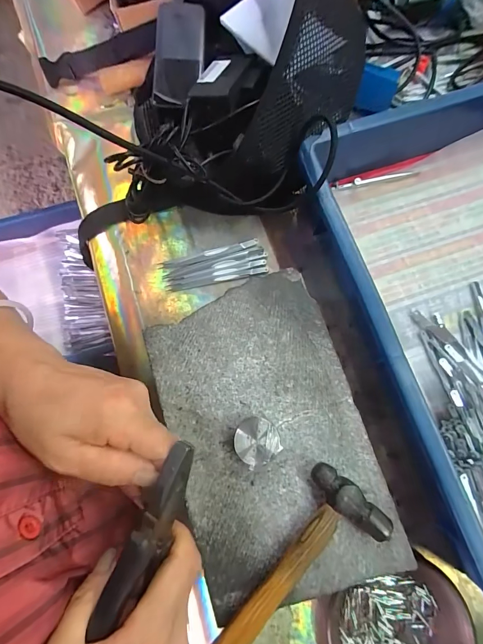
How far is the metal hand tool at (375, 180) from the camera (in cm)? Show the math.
Edges: (335, 186), (418, 174)
True size parallel to the image plane ≈ 9.3 cm
Size in the image = sqrt((418 - 335)^2 + (186 - 174)^2) = 84 px
Focal length ≈ 330 px
Distance from the camera = focal length * true size / size in the image = 330 * 9.3 / 84 = 36.5 cm
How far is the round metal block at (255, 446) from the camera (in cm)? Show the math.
Edges: (241, 421), (273, 458)
True size parallel to the image plane ≈ 3.7 cm
Size in the image = sqrt((273 - 241)^2 + (458 - 421)^2) = 49 px
Distance from the camera = focal length * true size / size in the image = 330 * 3.7 / 49 = 24.9 cm
